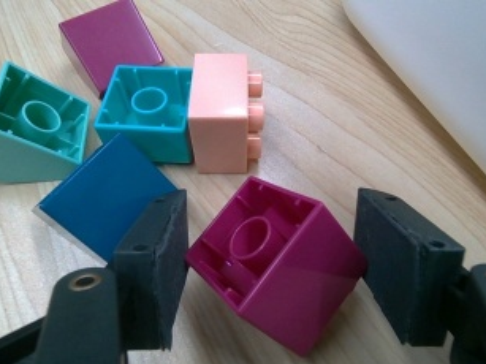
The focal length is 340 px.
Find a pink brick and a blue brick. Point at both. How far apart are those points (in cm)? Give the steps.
Pink brick: at (222, 111), depth ≈ 10.8 cm
Blue brick: at (105, 193), depth ≈ 9.9 cm
Difference in the image plane ≈ 4.2 cm
Depth difference = 10.8 − 9.9 = 0.9 cm
Straight-line distance = √(difference in the image plane² + depth difference²) = √(4.2² + 0.9²) = 4.3 cm
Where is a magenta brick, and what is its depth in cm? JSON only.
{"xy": [276, 258], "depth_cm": 7.1}
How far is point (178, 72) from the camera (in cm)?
12.9
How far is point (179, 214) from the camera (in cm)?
8.5
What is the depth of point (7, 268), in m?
0.11
